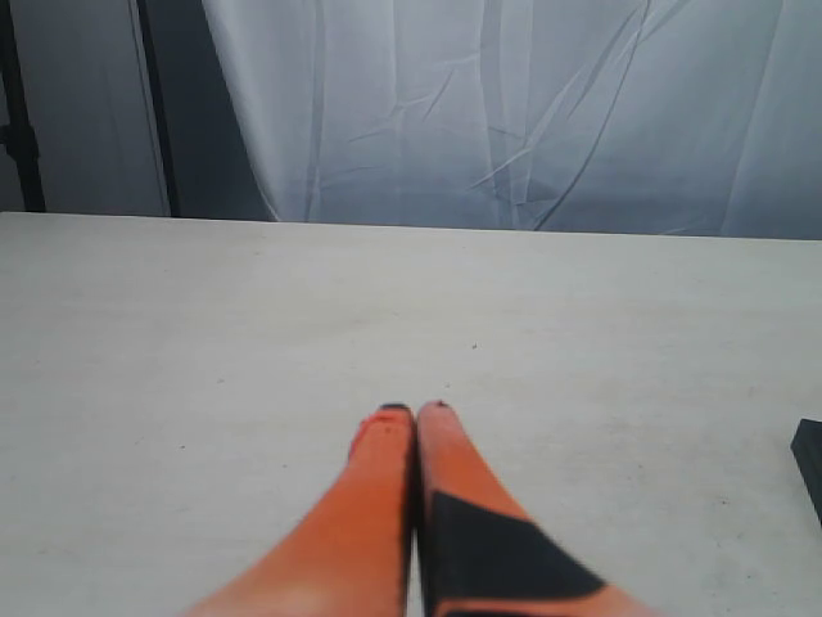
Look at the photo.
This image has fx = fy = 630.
[INFO] fingertip centering move for the box seen at (809,453): 23.7 cm right and 15.8 cm down.
[INFO] the box seen at (809,453) distance along gripper axis: 22.0 cm.
